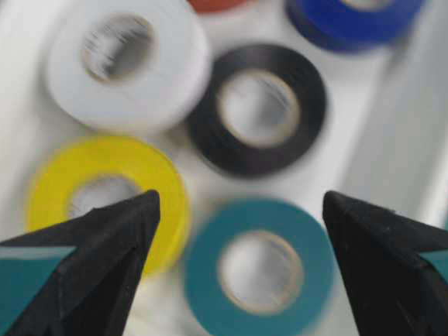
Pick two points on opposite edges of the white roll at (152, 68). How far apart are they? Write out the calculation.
Real size ≈ 8.3 cm
Edges: (46, 68), (211, 68)
Size in the image = 211 - 46 = 165 px
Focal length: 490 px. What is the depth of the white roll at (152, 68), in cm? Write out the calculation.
Depth = focal length × real size / size in the image = 490 × 8.3 / 165 = 24.6 cm
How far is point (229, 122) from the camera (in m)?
0.256
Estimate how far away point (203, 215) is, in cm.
24.9
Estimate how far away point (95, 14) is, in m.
0.248
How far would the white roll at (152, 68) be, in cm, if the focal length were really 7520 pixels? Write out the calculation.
Depth = focal length × real size / size in the image = 7520 × 8.3 / 165 = 378.3 cm
